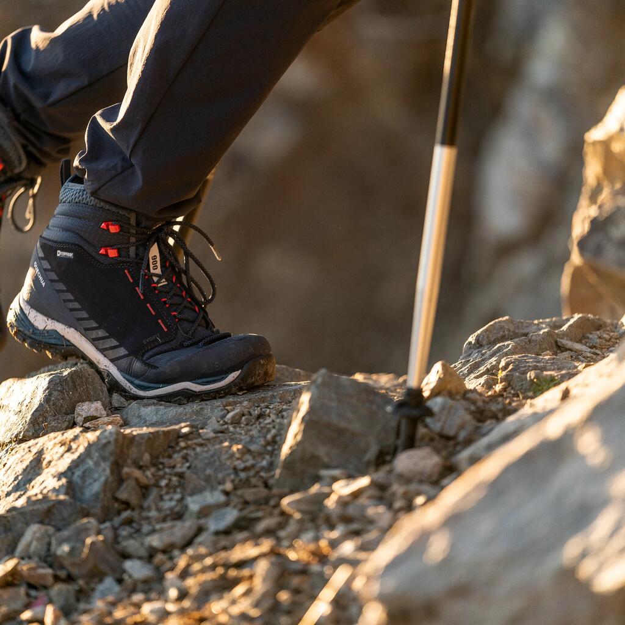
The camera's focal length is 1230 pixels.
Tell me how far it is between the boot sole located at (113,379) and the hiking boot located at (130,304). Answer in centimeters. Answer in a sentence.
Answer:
My estimate is 9 cm.
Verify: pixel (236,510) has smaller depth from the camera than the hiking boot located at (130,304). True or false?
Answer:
True.
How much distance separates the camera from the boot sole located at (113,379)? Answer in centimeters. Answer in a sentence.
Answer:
The camera is 143 cm from the boot sole located at (113,379).
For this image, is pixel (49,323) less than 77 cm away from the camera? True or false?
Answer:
False.
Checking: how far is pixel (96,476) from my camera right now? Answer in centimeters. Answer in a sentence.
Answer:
I'd say 117 cm.
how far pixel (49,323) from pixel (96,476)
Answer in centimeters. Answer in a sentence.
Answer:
I'd say 33 cm.
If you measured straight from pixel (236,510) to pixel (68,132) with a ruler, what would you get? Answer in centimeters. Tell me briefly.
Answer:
Approximately 68 cm.
